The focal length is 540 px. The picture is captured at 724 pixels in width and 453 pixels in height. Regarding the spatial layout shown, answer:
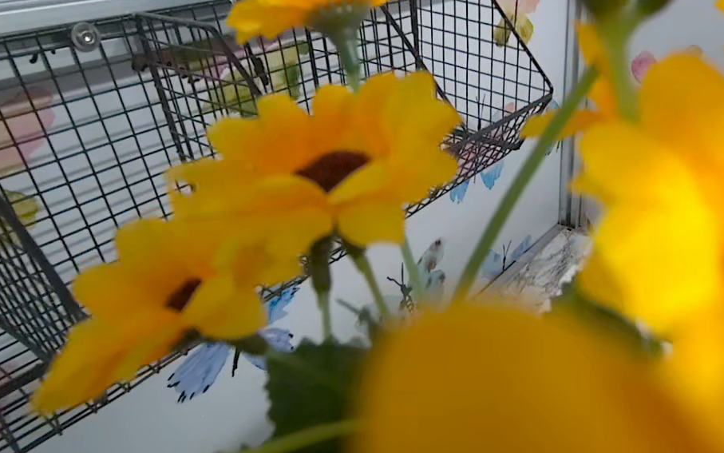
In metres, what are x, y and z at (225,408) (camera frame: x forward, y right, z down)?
(0.515, -0.108, 0.147)

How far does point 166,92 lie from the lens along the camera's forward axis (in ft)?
1.297

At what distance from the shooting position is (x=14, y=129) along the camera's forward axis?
35.0 centimetres

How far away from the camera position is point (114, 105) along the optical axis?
377 mm

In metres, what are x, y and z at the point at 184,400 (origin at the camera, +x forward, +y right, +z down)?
(0.485, -0.132, 0.130)

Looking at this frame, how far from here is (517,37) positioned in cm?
61.8

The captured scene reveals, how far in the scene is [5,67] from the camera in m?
0.331

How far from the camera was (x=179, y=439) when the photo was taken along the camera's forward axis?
1.608ft

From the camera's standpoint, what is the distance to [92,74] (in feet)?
1.188

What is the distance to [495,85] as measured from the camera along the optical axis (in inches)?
25.36

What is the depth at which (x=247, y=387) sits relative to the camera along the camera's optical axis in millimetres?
524

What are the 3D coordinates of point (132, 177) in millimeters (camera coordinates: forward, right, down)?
(396, -139, -30)
